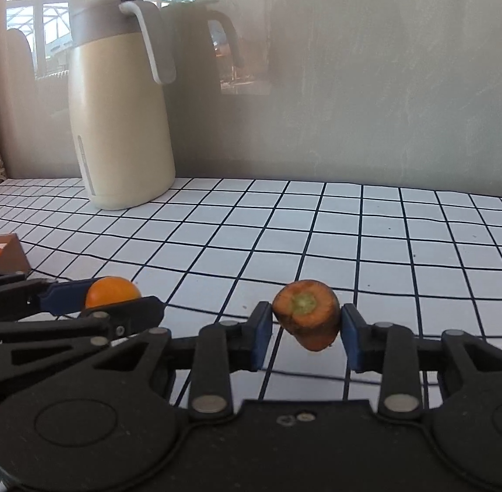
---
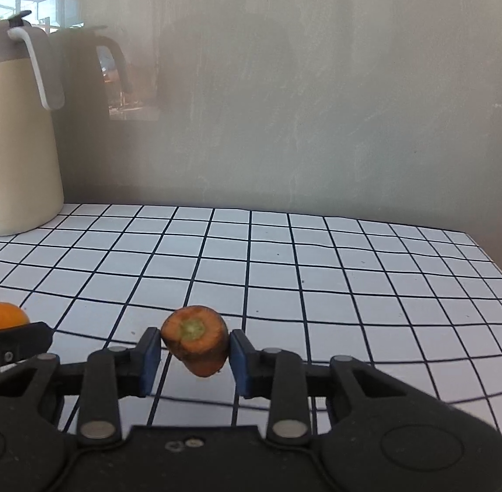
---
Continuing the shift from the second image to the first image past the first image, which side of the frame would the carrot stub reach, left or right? Right
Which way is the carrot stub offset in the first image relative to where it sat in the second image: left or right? Right
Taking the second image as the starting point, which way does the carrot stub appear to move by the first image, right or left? Right
